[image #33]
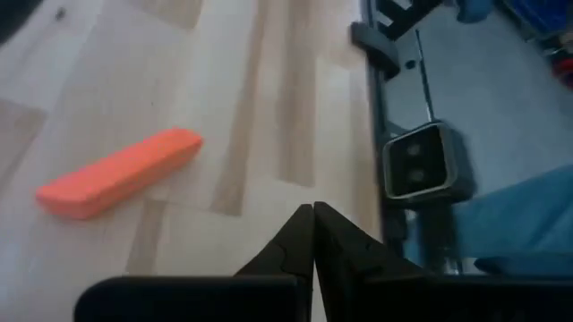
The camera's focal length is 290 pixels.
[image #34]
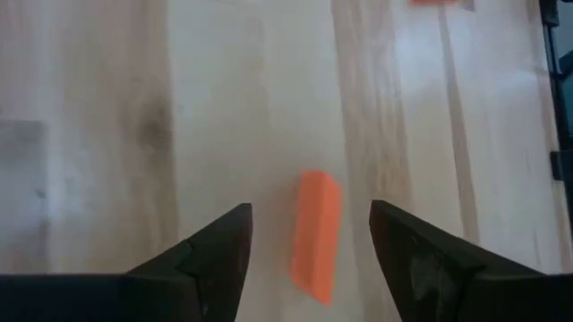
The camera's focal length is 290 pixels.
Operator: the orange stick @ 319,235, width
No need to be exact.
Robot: roughly 0.02 metres
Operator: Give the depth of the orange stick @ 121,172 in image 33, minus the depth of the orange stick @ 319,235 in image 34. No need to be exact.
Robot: -0.03 metres
